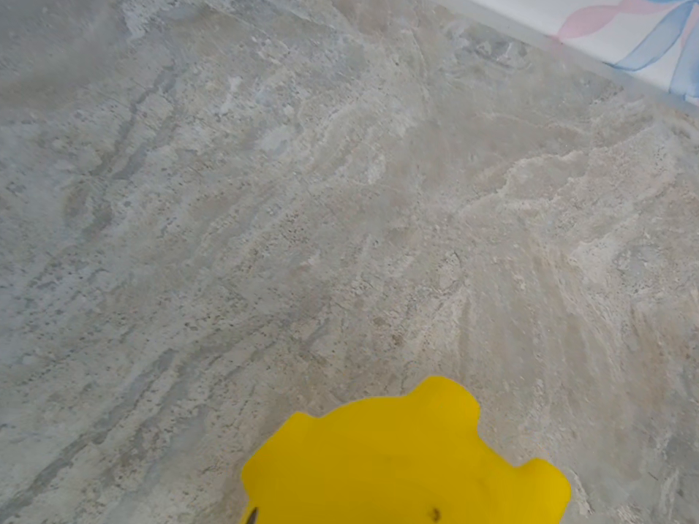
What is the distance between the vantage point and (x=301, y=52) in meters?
0.324

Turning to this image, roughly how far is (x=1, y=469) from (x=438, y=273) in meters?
0.201

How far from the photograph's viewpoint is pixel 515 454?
24.9cm

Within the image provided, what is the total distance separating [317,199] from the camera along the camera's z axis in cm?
28.6

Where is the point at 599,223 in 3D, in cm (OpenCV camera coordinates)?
(18.1, -2.8, 33.0)

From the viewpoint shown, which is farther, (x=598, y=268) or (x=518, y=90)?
(x=518, y=90)

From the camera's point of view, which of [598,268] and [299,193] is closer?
[299,193]

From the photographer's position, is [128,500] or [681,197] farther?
[681,197]

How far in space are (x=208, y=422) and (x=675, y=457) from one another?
27.5 centimetres

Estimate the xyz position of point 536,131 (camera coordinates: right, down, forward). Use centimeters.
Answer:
(13.7, -9.0, 34.8)

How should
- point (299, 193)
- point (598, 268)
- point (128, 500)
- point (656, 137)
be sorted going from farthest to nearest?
point (656, 137)
point (598, 268)
point (299, 193)
point (128, 500)

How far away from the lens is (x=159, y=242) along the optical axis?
260 mm

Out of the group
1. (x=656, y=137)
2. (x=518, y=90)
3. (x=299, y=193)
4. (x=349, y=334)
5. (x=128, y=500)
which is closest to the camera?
(x=128, y=500)

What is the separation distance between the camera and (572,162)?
34.6 centimetres

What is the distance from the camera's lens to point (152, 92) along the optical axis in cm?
29.1

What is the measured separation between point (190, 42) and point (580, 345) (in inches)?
10.84

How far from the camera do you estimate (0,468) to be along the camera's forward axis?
0.214 m

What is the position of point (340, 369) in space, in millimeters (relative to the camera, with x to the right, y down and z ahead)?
(-3, 51, 251)

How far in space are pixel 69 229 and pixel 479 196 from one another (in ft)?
0.690

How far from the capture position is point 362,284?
0.891 feet

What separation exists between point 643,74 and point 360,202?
0.320 metres

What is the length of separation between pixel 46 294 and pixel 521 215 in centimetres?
24.9

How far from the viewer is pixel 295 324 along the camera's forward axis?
0.840 ft
